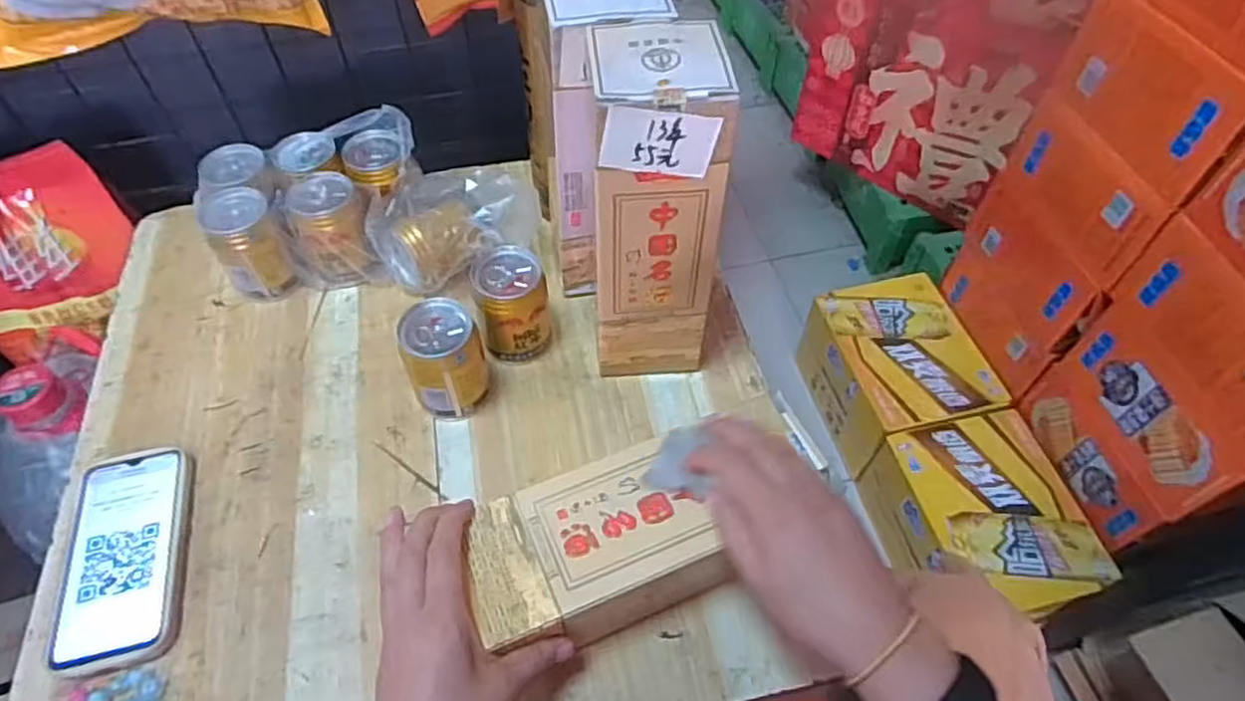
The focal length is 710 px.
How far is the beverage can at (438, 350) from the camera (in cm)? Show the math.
Opposite edges: (422, 300), (466, 415)
Real span: about 10.1 cm
Span in the image = sqrt((466 - 422)^2 + (415 - 300)^2) = 123 px
Distance = focal length * real span / span in the image = 710 * 10.1 / 123 = 58.3 cm
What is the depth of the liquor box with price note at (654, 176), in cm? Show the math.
Opposite edges: (658, 22), (670, 373)
Real span: about 27.1 cm
Span in the image = sqrt((670 - 658)^2 + (373 - 22)^2) = 351 px
Distance = focal length * real span / span in the image = 710 * 27.1 / 351 = 54.8 cm
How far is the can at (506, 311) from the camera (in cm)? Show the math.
Opposite edges: (501, 246), (527, 361)
Real span: about 10.3 cm
Span in the image = sqrt((527 - 501)^2 + (361 - 246)^2) = 118 px
Distance = focal length * real span / span in the image = 710 * 10.3 / 118 = 62.0 cm
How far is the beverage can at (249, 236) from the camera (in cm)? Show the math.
Opposite edges: (223, 189), (278, 298)
Real span: about 11.5 cm
Span in the image = sqrt((278 - 223)^2 + (298 - 189)^2) = 122 px
Distance = focal length * real span / span in the image = 710 * 11.5 / 122 = 66.9 cm
